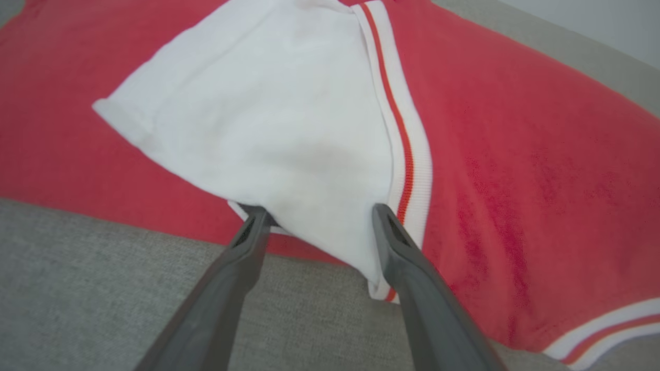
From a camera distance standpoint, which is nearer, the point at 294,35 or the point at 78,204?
the point at 78,204

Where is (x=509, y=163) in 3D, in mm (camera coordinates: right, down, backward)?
(90, -11, -129)

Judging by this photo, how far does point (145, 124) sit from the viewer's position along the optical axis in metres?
0.11

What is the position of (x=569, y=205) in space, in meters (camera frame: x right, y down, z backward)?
(0.120, 0.010, -0.124)

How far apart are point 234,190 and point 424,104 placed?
99 millimetres

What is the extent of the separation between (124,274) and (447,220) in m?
0.13

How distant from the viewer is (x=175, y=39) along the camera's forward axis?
127mm

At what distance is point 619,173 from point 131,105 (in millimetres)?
248

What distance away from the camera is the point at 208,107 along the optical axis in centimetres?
11.6

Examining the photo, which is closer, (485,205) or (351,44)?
(485,205)

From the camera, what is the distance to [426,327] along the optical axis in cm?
6.1

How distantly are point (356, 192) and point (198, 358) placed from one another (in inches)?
3.13

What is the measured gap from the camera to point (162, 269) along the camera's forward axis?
0.10m

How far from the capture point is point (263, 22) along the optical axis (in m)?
0.13

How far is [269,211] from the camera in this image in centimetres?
10.5

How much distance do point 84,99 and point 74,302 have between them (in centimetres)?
8.8

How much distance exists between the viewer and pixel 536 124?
141mm

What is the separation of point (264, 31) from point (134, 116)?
2.86 inches

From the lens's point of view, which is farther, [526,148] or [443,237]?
[526,148]

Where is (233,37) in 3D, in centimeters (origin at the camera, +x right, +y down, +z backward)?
(-4.6, -7.1, -12.9)

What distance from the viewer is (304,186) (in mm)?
109
